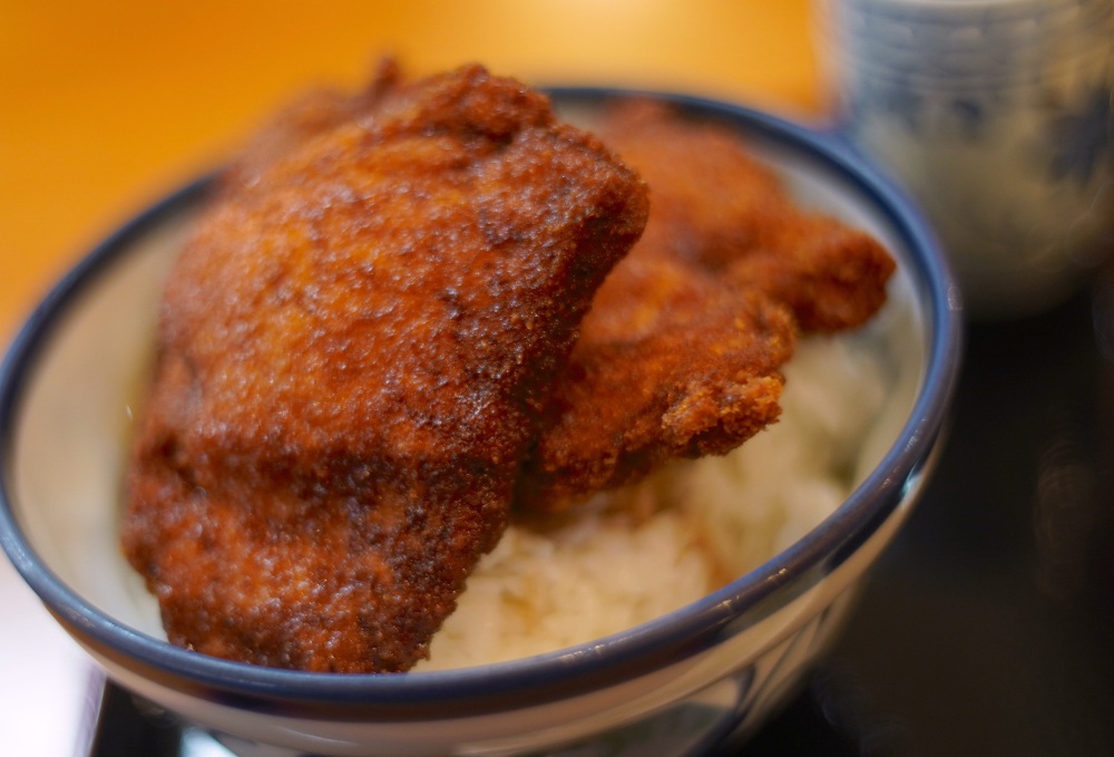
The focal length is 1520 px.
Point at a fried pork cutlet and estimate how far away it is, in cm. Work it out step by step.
Location: (363, 370)
Opposite edges: (212, 651), (519, 85)
Span in the image = √((519 − 212)² + (651 − 85)²) = 644 px
True span ≈ 9.5 cm
Distance = focal length × true span / span in the image = 1520 × 9.5 / 644 = 22.4 cm
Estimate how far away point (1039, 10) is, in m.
0.288
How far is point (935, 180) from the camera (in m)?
0.316
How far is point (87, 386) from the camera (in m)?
0.273
